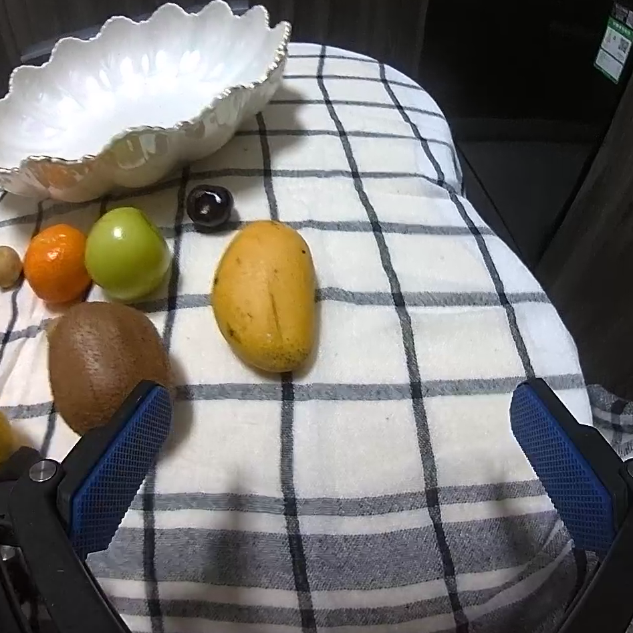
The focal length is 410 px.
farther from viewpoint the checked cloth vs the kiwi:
The checked cloth.
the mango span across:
4.9cm.
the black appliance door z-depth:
45.9cm.
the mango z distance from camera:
17.9cm.
